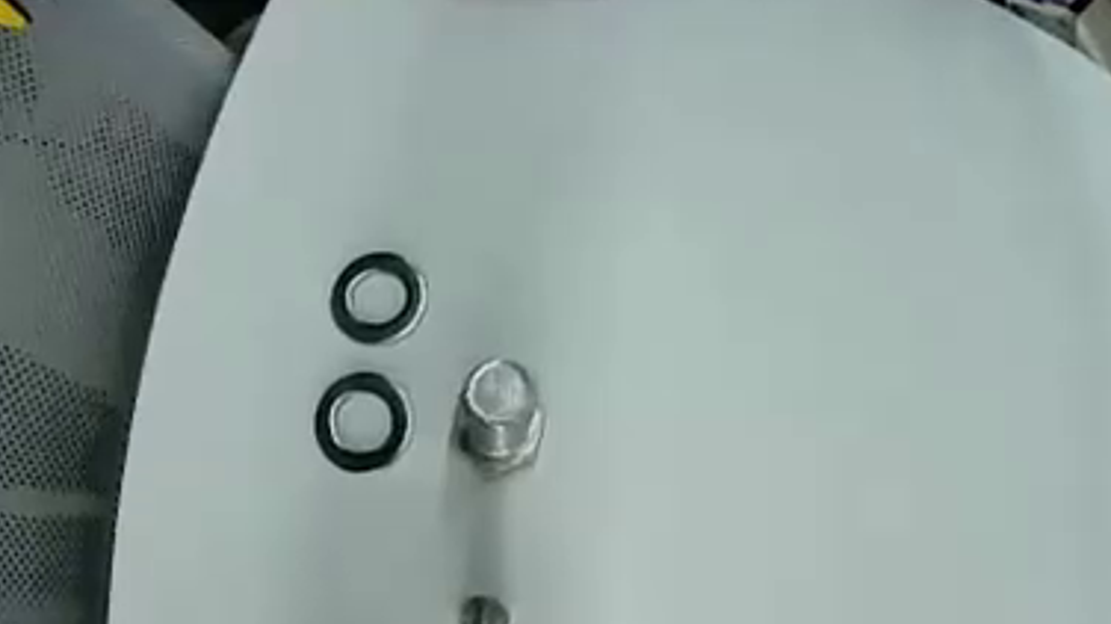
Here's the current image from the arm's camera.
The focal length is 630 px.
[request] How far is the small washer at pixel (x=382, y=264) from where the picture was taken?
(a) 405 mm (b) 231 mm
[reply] b
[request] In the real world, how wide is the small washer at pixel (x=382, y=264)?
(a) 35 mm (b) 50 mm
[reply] a
